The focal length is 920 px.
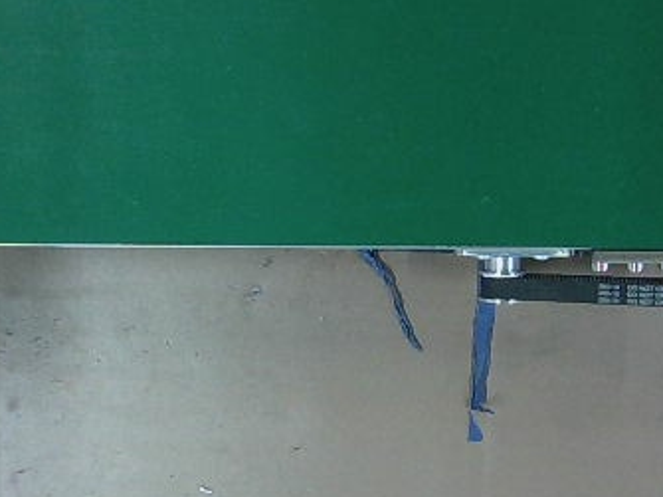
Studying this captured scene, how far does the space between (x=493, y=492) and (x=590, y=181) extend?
6.96 inches

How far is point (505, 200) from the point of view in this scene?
389 millimetres

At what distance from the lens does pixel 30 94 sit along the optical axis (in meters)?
0.397

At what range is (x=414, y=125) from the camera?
0.389 m

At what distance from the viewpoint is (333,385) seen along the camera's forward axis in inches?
18.54

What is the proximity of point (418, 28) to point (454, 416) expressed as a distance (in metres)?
0.197

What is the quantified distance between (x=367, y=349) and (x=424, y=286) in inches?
1.71

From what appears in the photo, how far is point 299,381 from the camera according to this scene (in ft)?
1.547

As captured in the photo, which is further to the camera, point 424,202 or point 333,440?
point 333,440

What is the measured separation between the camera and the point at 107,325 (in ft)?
1.554

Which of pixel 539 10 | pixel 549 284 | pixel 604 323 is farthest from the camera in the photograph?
pixel 604 323

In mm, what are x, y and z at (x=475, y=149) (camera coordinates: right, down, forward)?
(60, -41, 388)

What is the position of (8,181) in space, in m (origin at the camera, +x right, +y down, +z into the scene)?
(-0.140, -0.029, 0.399)

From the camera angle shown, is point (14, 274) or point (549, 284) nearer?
point (549, 284)

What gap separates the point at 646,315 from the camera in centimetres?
46.1

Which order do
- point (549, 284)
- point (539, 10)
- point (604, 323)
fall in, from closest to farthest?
point (539, 10), point (549, 284), point (604, 323)

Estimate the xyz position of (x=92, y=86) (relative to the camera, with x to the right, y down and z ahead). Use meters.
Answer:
(-0.102, -0.069, 0.395)

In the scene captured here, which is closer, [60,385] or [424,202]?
[424,202]

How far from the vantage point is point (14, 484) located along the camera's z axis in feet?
1.586

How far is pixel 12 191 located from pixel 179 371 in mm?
130

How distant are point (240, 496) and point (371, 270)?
13.8 cm

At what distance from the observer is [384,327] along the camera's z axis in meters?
0.467

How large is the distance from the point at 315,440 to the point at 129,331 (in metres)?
0.112
